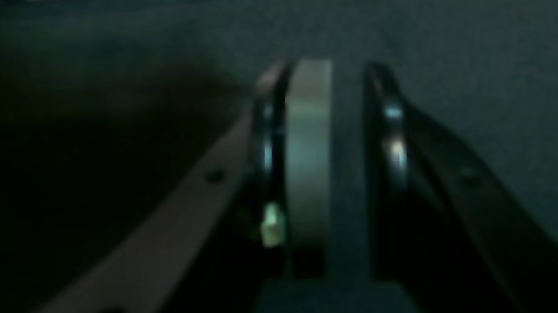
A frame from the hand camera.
1. I want the one farther from the camera, point column 407, row 184 or point column 314, row 298.
That would be point column 314, row 298.
2. Any idea how far point column 193, row 22 is from point column 354, row 25? In meters, please.
Estimated: 0.06 metres.
3. Quick check: how far is point column 314, row 298 from point column 66, row 78? In meters, please.
That's roughly 0.13 metres.
4. At what distance from the camera does point column 354, row 25 appear? In meters, please.
Around 0.19 metres.
5. what is distance of point column 193, row 22 to the camera
In meters, please.
Around 0.19 metres.
6. Distance between point column 407, row 184 and point column 276, row 307 please
In meters, please.
0.15 metres
7. Where along the depth axis is point column 66, row 78, counting from the camera? In meters, please.
Maybe 0.20 metres.
